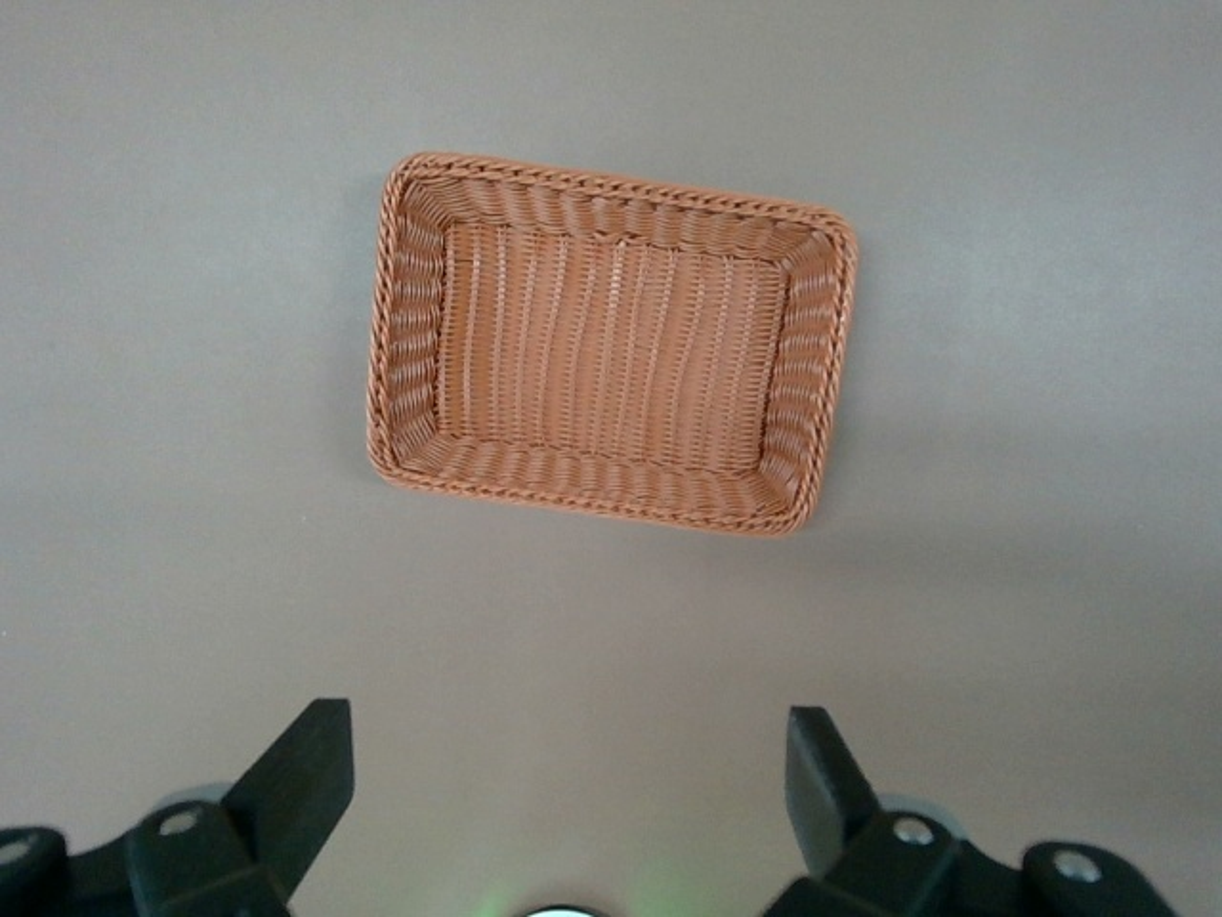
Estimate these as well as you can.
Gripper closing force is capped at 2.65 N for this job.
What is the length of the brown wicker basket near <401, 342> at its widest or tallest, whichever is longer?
roughly 344 millimeters
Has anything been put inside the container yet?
No, it's empty.
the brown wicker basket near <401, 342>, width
roughly 242 millimeters
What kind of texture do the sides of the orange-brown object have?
A woven, wicker-like texture
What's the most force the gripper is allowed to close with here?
The gripper's closing force is capped at 2.65 N.
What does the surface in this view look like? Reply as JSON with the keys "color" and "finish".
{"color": "grey", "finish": "smooth and plain"}
